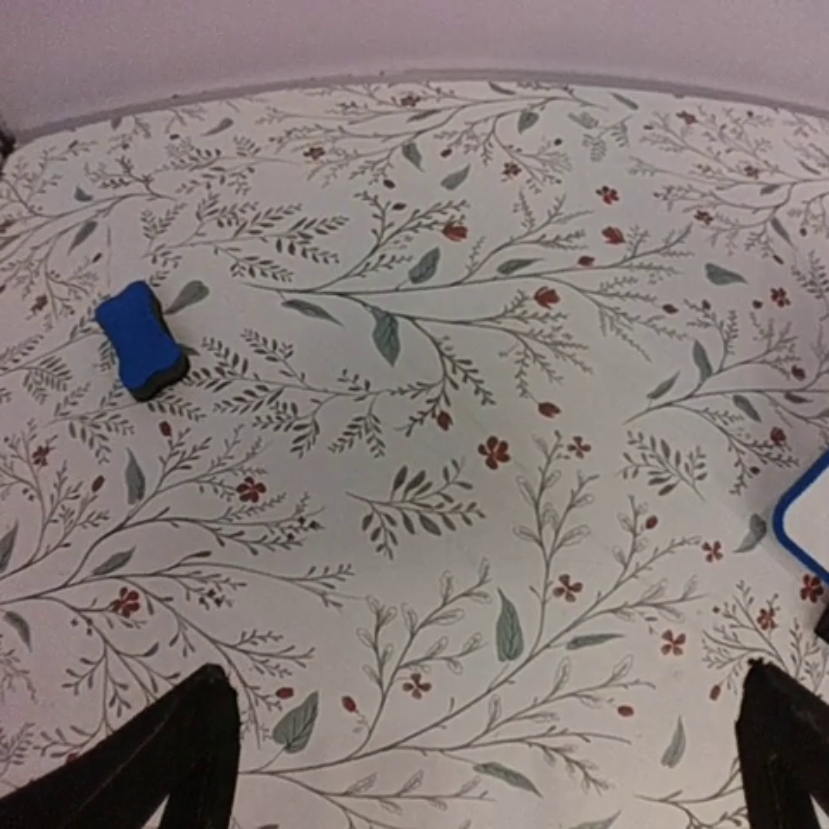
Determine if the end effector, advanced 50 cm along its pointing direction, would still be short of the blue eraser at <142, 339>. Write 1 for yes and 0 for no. 0
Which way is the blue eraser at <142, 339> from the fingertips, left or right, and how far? 19.4 cm to the left
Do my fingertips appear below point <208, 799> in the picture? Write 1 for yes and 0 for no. 0
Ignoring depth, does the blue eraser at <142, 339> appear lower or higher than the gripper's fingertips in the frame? higher
